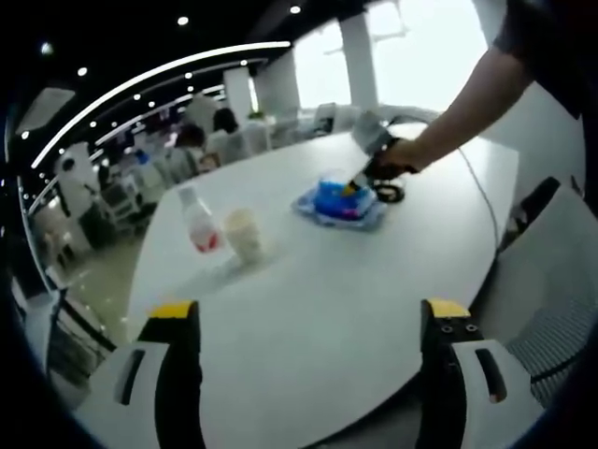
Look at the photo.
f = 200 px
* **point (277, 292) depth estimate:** 29.3 cm.
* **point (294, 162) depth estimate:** 85.6 cm.
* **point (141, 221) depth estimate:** 218.8 cm.
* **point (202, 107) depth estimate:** 186.4 cm.
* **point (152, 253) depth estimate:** 41.9 cm.
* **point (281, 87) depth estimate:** 431.3 cm.
